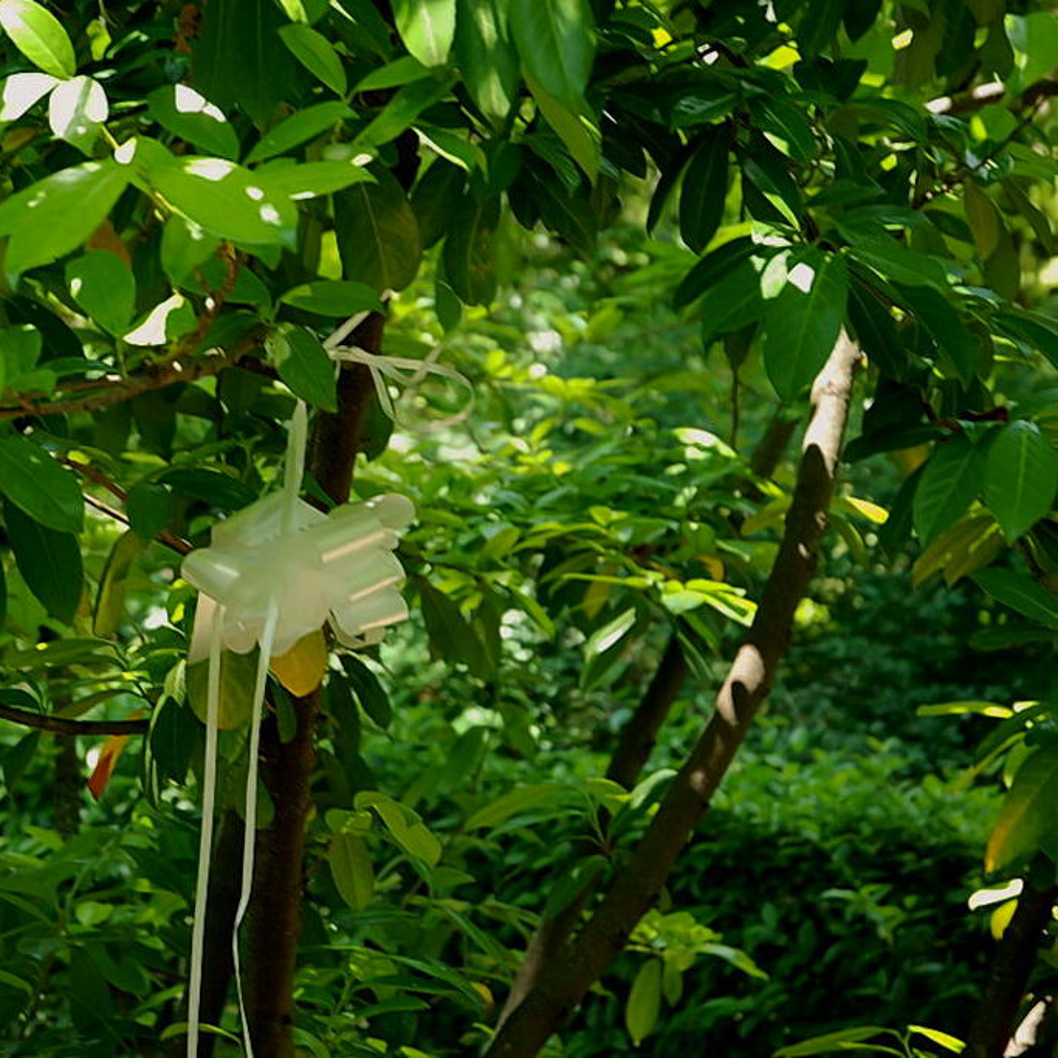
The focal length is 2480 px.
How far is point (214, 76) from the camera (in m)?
1.523
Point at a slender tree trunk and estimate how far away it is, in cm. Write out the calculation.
Pixel: (637, 744)
Edge pixels: (499, 1024), (789, 417)
Apparent size = sqrt((789 - 499)**2 + (1024 - 417)**2) = 673 px
Real size ~ 76.8 cm
Depth = focal length * real size / apparent size = 2480 * 76.8 / 673 = 283.0 cm
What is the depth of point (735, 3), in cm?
197.3
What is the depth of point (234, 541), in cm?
154.2
